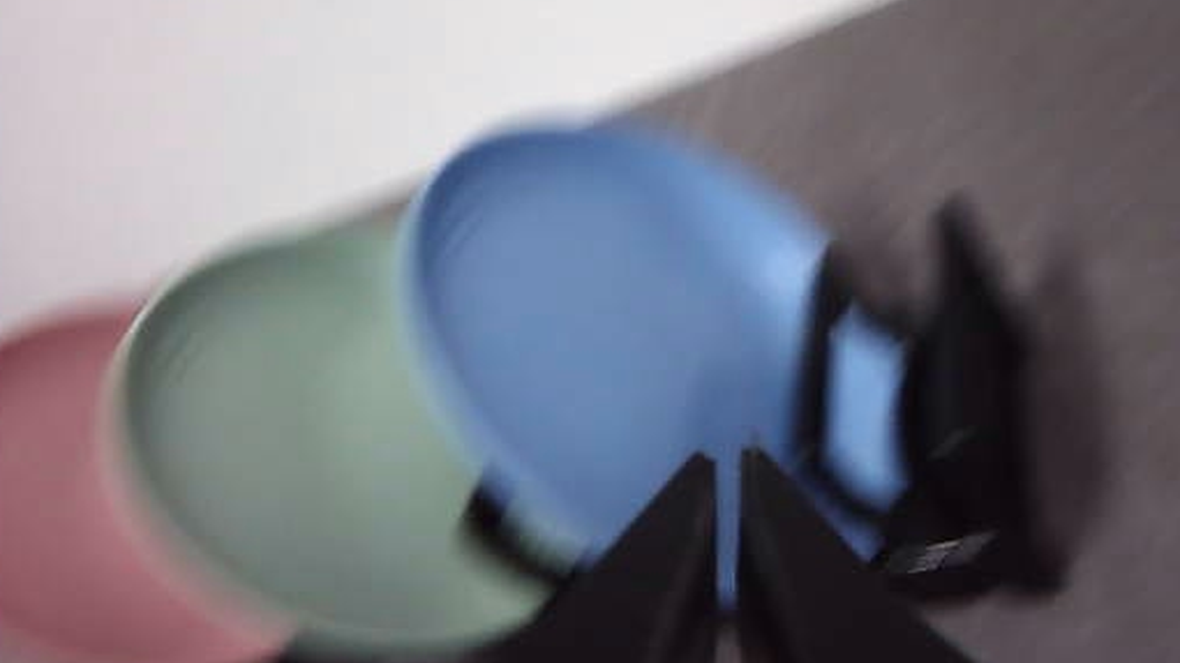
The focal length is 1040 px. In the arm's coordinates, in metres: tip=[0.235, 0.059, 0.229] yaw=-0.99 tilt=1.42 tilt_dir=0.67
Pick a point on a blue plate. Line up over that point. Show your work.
Blue plate: at (608, 285)
Where the gripper would land: below the picture
Error right in the picture ≈ -0.097 m
Error up in the picture ≈ 0.223 m
Picture right, in the arm's axes = (cos(yaw), sin(yaw)) = (cos(-0.99), sin(-0.99)) = (0.549, -0.836)
Picture up, in the arm's axes = (-sin(yaw), cos(yaw)) = (0.836, 0.549)
Move = error right · picture right + error up · picture up = -0.097 · (0.549, -0.836) + 0.223 · (0.836, 0.549) = (0.133, 0.204) m
Goal = tip + move = (0.235, 0.059) + (0.133, 0.204) = (0.368, 0.263) m
Distance to move = √(0.133² + 0.204²) = 0.244 m
Lined up before moving (within 0.02 m)? 0.244 ≥ 0.02, so no
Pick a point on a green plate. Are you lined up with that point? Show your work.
Green plate: at (285, 458)
Where the gripper would land: below the picture
Error right in the picture ≈ -0.251 m
Error up in the picture ≈ 0.220 m
Picture right, in the arm's axes = (cos(yaw), sin(yaw)) = (cos(-0.99), sin(-0.99)) = (0.549, -0.836)
Picture up, in the arm's axes = (-sin(yaw), cos(yaw)) = (0.836, 0.549)
Move = error right · picture right + error up · picture up = -0.251 · (0.549, -0.836) + 0.220 · (0.836, 0.549) = (0.046, 0.331) m
Goal = tip + move = (0.235, 0.059) + (0.046, 0.331) = (0.281, 0.390) m
Distance to move = √(0.046² + 0.331²) = 0.334 m
Lined up (within 0.02 m)? 0.334 ≥ 0.02, so no
